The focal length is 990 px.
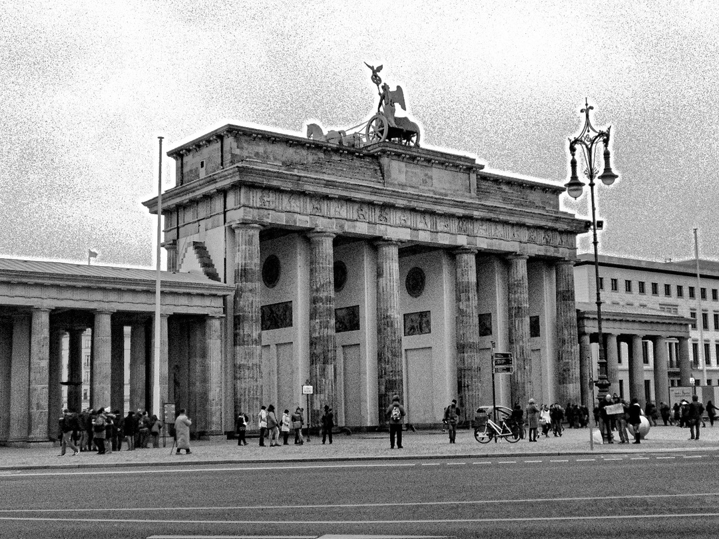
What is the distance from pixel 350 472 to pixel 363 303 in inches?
1343

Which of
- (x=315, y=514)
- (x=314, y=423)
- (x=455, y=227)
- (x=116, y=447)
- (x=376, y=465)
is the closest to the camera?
(x=315, y=514)

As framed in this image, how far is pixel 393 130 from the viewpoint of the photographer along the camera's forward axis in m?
61.1

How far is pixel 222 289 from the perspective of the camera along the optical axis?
5052 centimetres

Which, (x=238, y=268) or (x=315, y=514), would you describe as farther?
(x=238, y=268)

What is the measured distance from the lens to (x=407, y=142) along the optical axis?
61.9 metres

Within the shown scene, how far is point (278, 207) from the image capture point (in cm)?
5375

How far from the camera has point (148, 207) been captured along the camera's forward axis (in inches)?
2387

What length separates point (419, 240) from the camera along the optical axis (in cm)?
5945

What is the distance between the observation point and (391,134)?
61166 mm

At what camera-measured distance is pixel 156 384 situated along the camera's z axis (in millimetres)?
43707

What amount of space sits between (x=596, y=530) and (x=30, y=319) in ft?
136

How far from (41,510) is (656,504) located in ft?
33.1

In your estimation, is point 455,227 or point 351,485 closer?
point 351,485

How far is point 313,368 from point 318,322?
251 cm

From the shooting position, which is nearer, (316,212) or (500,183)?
(316,212)

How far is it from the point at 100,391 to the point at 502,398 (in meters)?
27.8

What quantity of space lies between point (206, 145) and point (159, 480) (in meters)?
34.2

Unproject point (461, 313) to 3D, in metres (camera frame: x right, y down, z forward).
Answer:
(6.33, 2.69, 61.19)

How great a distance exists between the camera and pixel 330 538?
12.0 metres

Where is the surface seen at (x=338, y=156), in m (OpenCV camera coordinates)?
(-1.19, -6.57, 57.85)

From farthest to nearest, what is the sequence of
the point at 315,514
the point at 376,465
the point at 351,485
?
1. the point at 376,465
2. the point at 351,485
3. the point at 315,514

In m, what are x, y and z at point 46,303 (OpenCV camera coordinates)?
(-13.72, 1.51, 44.76)
